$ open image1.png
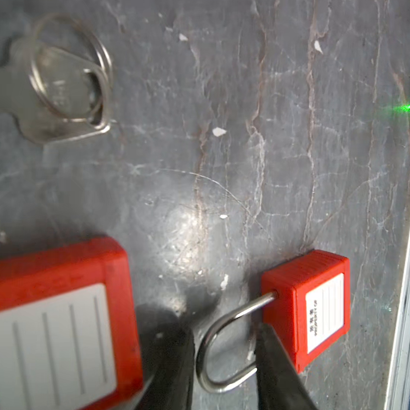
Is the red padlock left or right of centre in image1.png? Right.
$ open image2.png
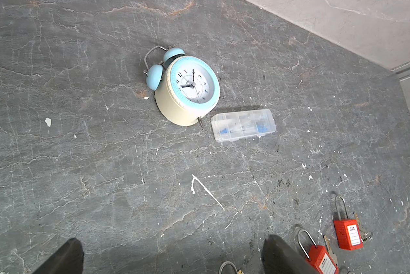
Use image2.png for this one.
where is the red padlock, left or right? Right.
